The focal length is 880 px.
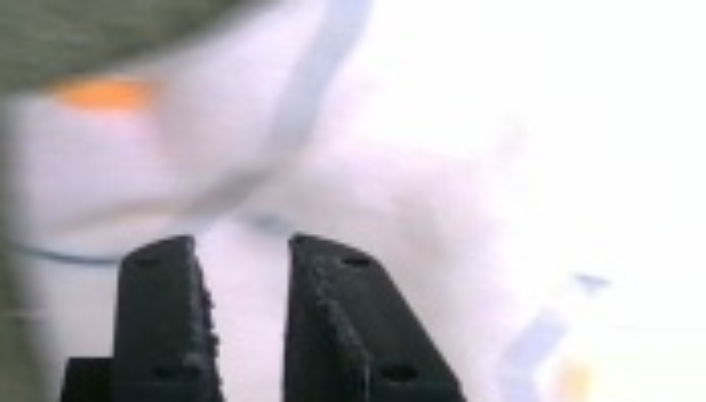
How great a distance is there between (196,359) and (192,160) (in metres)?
0.08

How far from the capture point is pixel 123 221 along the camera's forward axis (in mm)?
151

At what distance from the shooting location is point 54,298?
152 millimetres

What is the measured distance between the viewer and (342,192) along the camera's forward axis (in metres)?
0.15

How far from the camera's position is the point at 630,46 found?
0.15 meters

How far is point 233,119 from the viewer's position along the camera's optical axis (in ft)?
0.50

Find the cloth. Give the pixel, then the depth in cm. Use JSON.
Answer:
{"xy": [622, 176], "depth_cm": 15.5}

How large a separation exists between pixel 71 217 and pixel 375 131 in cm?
5.5

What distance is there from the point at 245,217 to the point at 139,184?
0.02m

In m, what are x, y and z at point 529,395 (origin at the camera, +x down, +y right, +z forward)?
(0.032, 0.028, 0.152)

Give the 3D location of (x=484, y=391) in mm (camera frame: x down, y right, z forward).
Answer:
(32, 21, 151)

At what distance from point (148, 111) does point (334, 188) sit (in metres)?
0.04

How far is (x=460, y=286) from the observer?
152 mm

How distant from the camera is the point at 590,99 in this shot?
6.07 inches

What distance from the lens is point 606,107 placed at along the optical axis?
0.507ft
